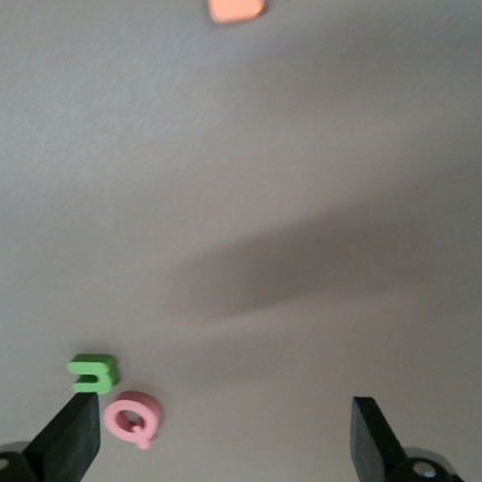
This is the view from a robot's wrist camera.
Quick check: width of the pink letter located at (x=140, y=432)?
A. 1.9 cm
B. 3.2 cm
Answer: B.
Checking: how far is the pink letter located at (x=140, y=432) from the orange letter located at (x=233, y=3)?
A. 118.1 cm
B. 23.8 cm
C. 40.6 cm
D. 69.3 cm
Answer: B.
